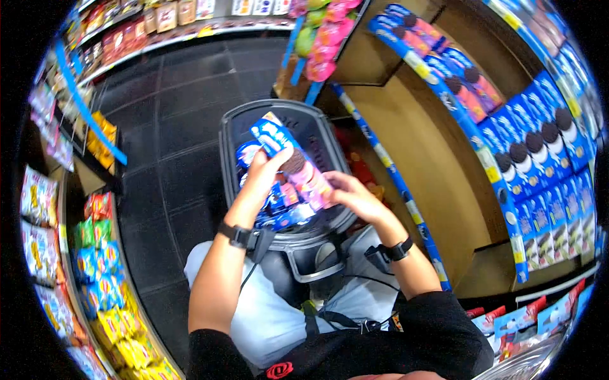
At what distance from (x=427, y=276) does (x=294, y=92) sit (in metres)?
0.946

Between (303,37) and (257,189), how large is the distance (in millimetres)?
642

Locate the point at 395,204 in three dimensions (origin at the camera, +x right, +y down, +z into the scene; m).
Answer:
(0.442, 0.120, 0.998)

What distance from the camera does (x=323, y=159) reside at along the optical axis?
0.697m

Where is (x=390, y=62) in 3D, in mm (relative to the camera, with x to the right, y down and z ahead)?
(358, -565, 736)

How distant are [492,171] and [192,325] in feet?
2.224

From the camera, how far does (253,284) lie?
1.198 feet

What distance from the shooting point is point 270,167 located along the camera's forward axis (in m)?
0.335

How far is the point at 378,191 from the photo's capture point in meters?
0.772

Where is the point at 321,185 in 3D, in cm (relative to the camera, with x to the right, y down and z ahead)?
(1.3, 0.6, 37.4)

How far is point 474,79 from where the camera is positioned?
1.074 feet

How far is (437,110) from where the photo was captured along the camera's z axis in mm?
623

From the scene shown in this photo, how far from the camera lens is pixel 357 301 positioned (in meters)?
0.439

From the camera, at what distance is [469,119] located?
1.060 feet

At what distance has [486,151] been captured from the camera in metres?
0.304

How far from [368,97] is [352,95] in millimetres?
73

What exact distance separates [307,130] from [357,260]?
0.490 m
